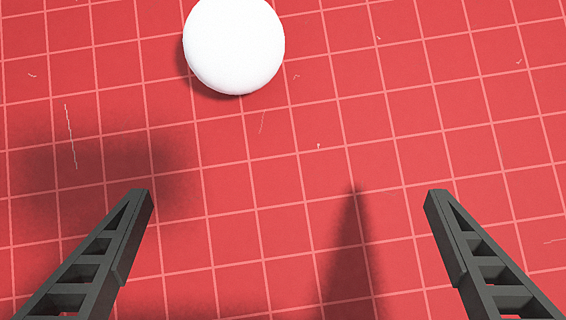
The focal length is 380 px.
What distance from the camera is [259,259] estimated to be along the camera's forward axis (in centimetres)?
16.8

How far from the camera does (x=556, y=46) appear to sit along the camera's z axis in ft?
0.584

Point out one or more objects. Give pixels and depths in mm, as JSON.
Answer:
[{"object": "ball", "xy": [233, 44], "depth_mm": 140}]

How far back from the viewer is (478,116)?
0.174 meters

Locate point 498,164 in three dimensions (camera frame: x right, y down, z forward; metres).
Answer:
(0.098, 0.002, 0.171)

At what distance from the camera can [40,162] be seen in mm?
178

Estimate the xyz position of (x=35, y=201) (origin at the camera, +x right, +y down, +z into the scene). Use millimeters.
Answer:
(-115, 19, 175)

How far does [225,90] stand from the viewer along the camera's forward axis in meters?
0.156

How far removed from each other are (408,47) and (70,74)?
0.537 ft

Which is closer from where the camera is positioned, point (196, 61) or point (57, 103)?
point (196, 61)

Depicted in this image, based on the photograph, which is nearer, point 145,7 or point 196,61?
point 196,61

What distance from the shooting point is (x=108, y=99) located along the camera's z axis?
0.594 ft

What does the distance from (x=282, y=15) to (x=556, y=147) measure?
5.55 inches

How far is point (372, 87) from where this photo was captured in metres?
0.178

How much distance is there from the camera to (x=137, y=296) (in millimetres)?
168

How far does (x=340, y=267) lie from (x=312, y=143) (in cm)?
5.7

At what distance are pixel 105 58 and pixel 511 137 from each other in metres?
0.196

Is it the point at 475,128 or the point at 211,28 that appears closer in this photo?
the point at 211,28
